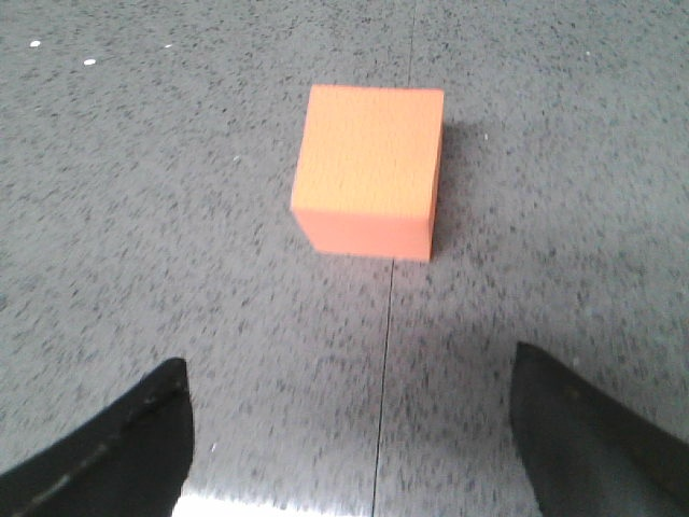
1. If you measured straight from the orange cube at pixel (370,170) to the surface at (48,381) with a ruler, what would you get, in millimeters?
204 mm
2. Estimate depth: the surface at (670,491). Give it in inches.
2.5 in
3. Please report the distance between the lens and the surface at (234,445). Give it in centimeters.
25.9 cm
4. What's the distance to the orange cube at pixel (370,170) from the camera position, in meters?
0.227 m
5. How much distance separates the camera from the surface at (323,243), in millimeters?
271 mm
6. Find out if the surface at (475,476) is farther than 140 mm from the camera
Yes
